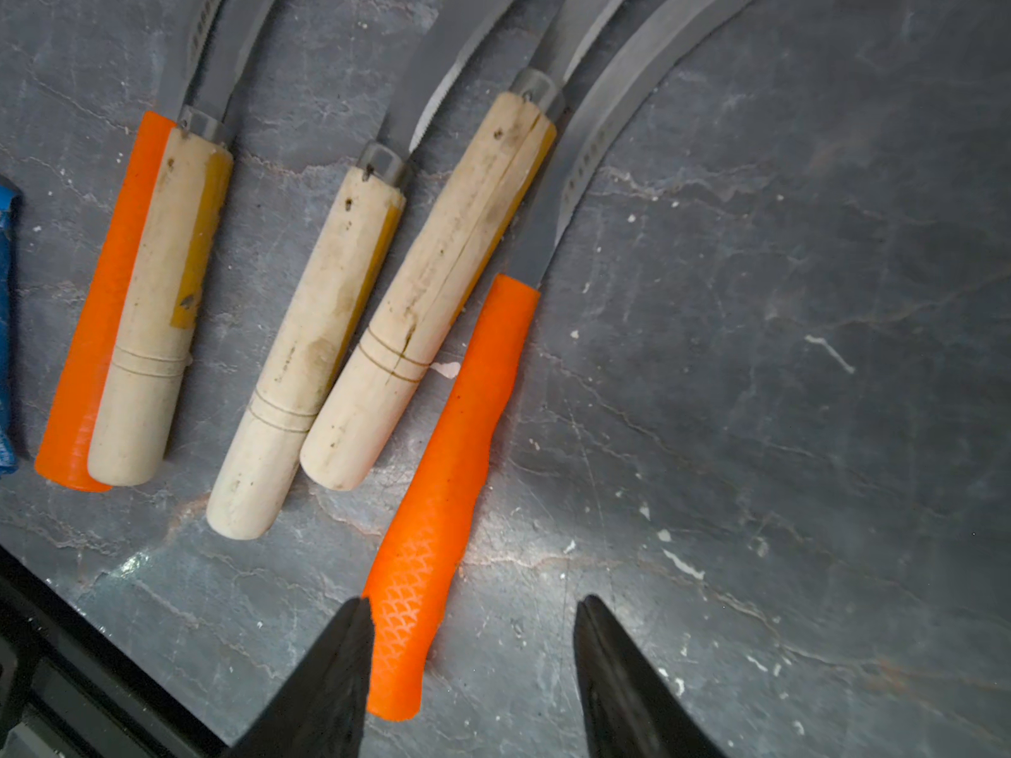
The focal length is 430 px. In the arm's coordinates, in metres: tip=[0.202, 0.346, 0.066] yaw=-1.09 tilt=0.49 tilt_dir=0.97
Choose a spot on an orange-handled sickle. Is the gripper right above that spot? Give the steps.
Orange-handled sickle: at (424, 546)
Going straight down, the gripper lands at: (516, 528)
Gap right in the image ≈ -0.028 m
Gap up in the image ≈ -0.001 m
Image right, in the arm's axes = (cos(yaw), sin(yaw)) = (cos(-1.09), sin(-1.09)) = (0.462, -0.887)
Image up, in the arm's axes = (-sin(yaw), cos(yaw)) = (0.887, 0.462)
Move = gap right × image right + gap up × image up = -0.028 × (0.462, -0.887) + (-0.001) × (0.887, 0.462) = (-0.014, 0.024) m
Target = tip + move = (0.202, 0.346) + (-0.014, 0.024) = (0.188, 0.370) m
Length of the move = √((-0.014)² + 0.024²) = 0.028 m
Lined up (within 0.02 m)? 0.028 ≥ 0.02, so no
